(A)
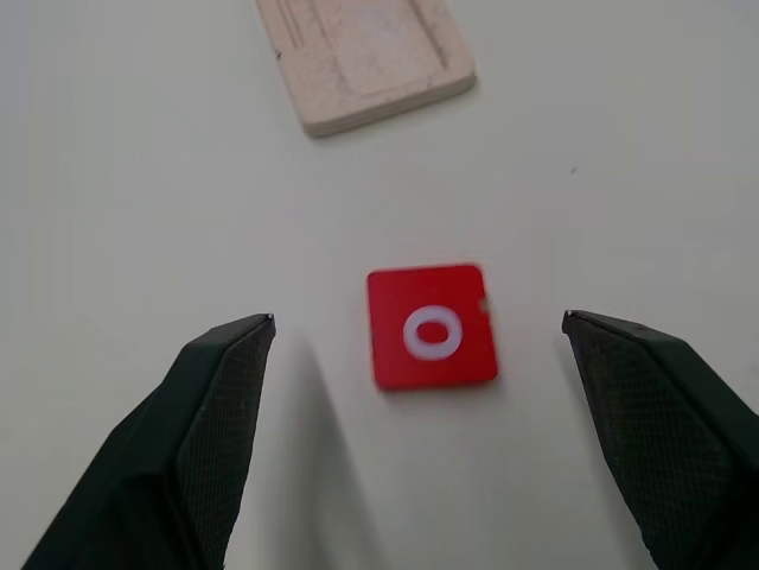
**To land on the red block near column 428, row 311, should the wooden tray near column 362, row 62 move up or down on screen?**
down

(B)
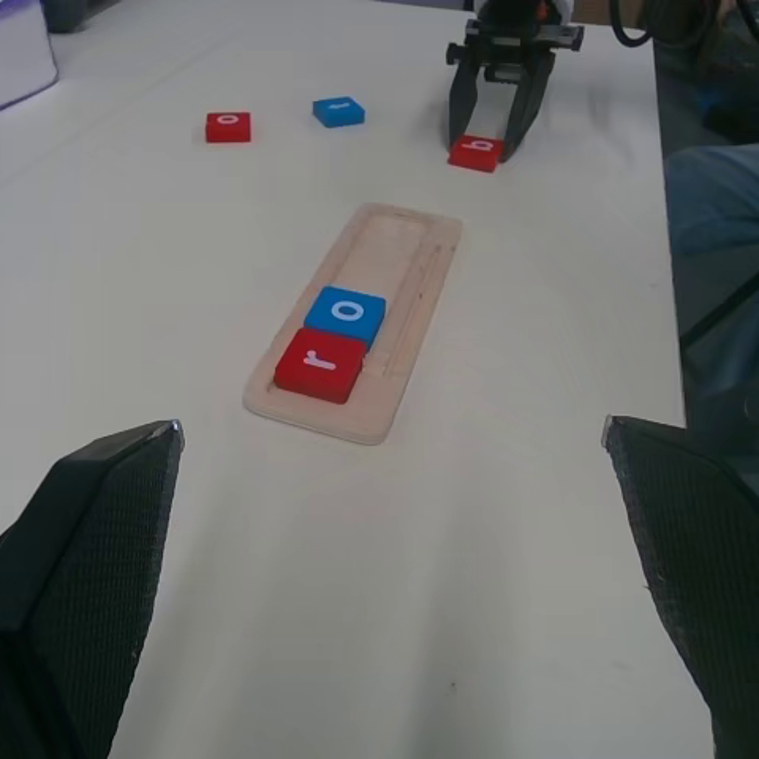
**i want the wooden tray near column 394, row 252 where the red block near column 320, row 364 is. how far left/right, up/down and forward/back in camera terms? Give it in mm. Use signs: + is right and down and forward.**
[-33, 55, -69]

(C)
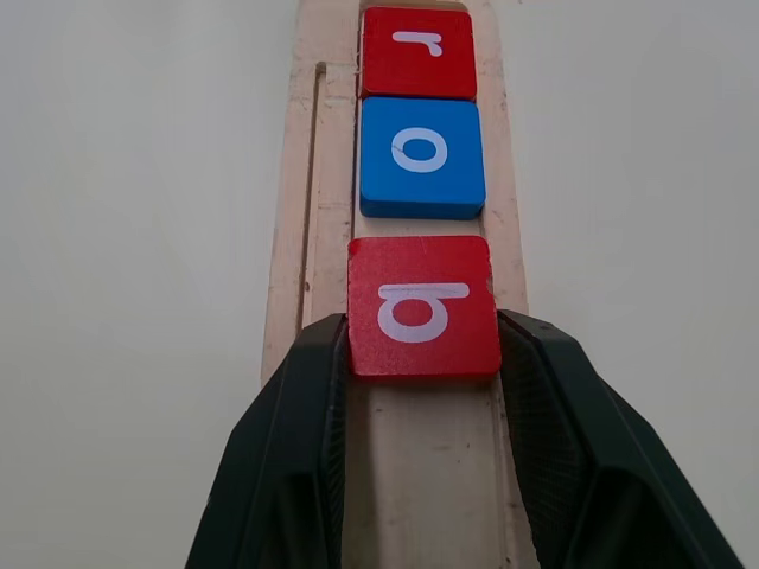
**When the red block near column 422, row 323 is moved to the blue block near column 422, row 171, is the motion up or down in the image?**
up

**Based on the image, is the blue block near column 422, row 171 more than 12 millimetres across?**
yes

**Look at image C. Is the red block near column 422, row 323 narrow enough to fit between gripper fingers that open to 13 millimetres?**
no

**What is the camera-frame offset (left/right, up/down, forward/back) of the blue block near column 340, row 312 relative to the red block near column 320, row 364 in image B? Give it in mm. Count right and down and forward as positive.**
[7, -21, 21]

